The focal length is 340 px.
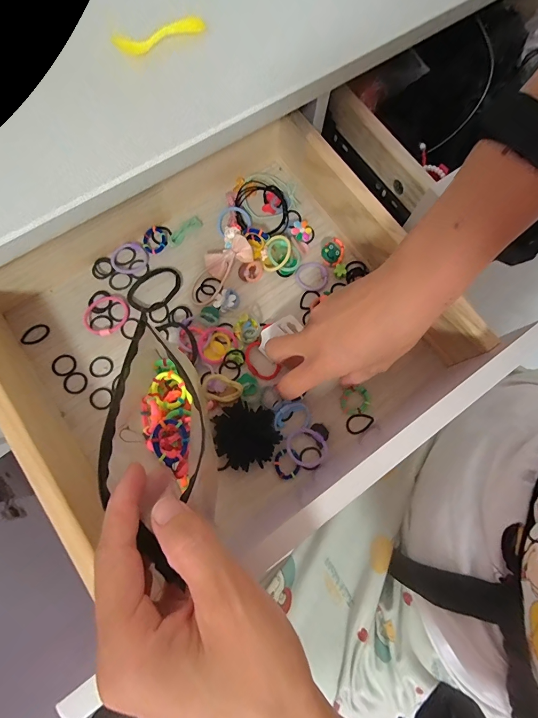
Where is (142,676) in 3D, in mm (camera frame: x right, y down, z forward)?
(-45, 114, 123)

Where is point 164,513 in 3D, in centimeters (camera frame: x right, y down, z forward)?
(-4.9, 7.2, 16.1)

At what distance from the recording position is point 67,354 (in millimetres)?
318

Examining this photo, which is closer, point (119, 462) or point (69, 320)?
point (119, 462)

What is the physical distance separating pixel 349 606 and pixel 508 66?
0.586m

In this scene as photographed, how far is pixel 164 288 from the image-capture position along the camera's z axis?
33.8cm

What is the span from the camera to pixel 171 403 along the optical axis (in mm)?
229

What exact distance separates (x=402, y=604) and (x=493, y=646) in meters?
0.102

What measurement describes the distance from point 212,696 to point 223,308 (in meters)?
0.269

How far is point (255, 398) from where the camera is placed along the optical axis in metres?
0.312

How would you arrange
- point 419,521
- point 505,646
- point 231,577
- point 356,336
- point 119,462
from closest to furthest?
point 231,577
point 119,462
point 356,336
point 505,646
point 419,521

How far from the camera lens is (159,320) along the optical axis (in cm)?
33.0

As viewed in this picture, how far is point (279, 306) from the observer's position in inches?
13.40

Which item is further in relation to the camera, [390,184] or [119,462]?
[390,184]

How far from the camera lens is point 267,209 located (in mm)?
362

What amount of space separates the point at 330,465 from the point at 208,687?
0.197 m

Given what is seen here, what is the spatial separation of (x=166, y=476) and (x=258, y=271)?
0.221 m

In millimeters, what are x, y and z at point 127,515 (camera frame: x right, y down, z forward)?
(-65, 72, 158)

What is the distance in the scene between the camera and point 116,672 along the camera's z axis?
12.2 cm

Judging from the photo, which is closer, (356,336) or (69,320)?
(356,336)

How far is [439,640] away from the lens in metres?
0.342

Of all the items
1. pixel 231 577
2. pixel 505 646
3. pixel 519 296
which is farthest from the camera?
pixel 519 296

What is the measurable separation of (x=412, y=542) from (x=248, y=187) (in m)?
0.420
